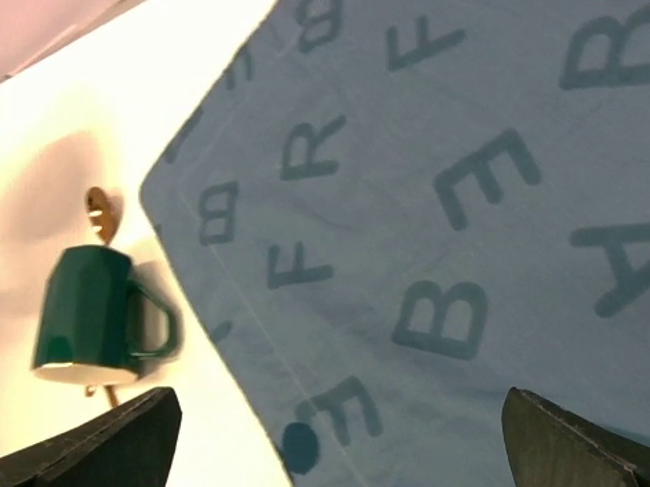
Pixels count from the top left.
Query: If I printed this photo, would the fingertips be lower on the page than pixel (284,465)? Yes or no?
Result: No
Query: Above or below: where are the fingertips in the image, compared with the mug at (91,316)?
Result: Below
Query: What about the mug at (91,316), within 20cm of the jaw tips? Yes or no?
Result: No
